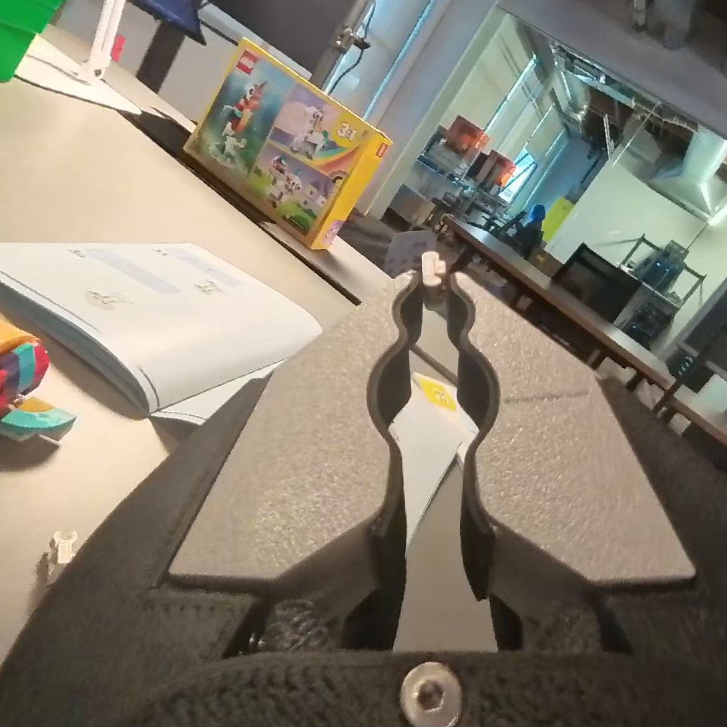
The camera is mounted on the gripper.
Pixel (598, 460) and pixel (713, 442) differ in depth, and the closer of them is pixel (598, 460).
The range from the camera to pixel (83, 603) is 7 centimeters.
Pixel (231, 659) appears at a camera distance of 6 centimeters.
Pixel (250, 65) has a depth from the camera of 58 centimeters.
The distance between the camera and pixel (111, 378) comes out to 25 centimeters.
The camera is separated from pixel (571, 399) by 9 centimeters.
